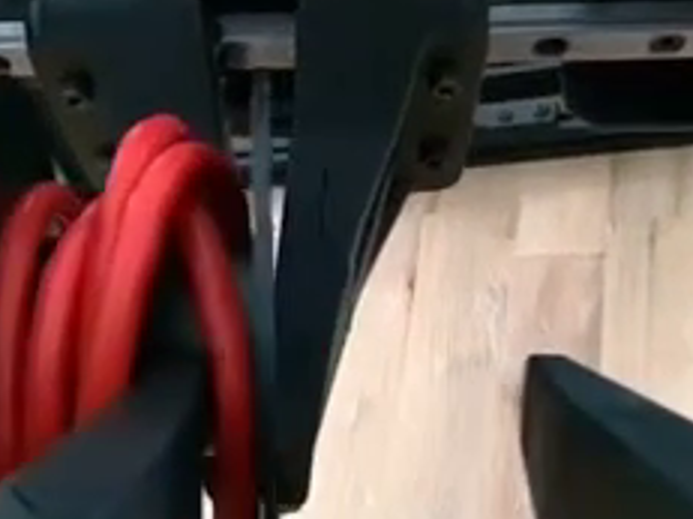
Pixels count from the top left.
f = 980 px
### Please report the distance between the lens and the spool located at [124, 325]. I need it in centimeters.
10 cm

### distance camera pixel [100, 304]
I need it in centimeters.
10 cm

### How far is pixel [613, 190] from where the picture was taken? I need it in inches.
20 in

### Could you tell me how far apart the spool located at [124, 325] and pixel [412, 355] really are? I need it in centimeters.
38 cm

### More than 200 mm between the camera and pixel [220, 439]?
No

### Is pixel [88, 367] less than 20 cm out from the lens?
Yes

